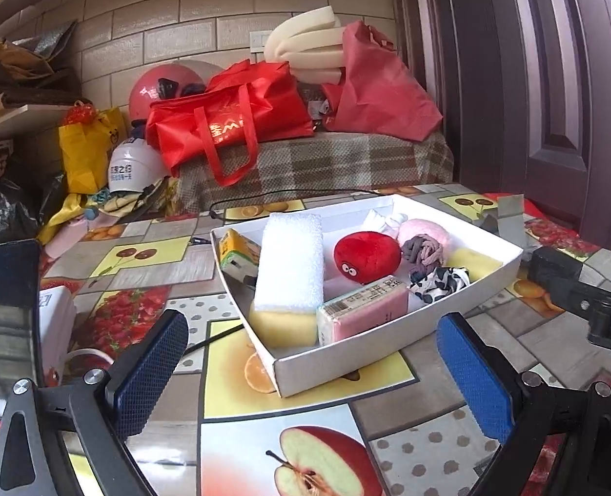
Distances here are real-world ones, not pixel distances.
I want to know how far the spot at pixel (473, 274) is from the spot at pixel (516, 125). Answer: 0.699 metres
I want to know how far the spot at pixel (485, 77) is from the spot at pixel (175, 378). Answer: 0.960 metres
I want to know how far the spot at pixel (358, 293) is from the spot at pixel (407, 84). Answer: 0.657 metres
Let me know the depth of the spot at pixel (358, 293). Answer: 0.211 metres
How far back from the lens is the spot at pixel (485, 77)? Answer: 0.648 metres
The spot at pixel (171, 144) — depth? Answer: 0.627 metres
